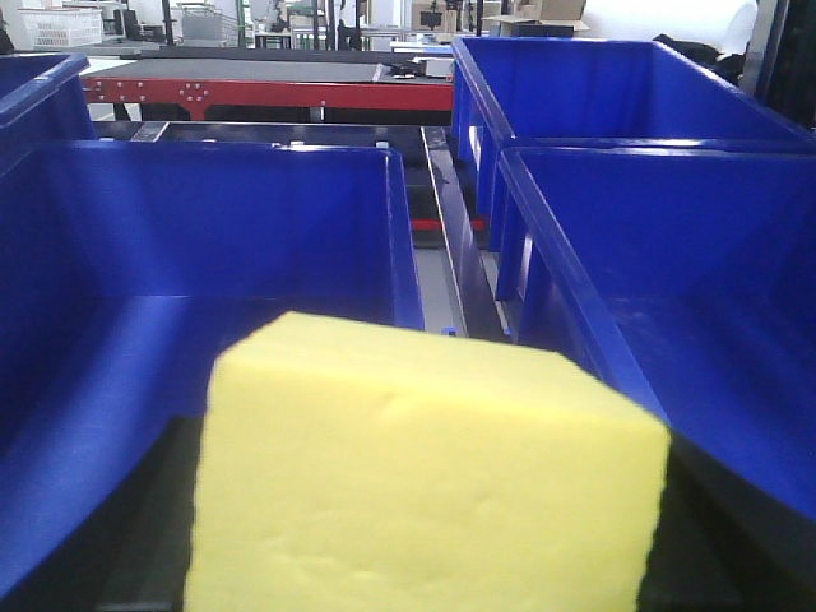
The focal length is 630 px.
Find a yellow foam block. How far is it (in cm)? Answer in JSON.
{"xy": [429, 472], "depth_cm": 7.8}
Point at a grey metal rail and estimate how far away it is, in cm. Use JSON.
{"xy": [449, 242], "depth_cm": 80.8}
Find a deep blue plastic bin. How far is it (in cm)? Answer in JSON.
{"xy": [255, 230], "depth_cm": 65.0}
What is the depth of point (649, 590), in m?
0.084
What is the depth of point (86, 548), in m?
0.077
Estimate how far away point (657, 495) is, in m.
0.084
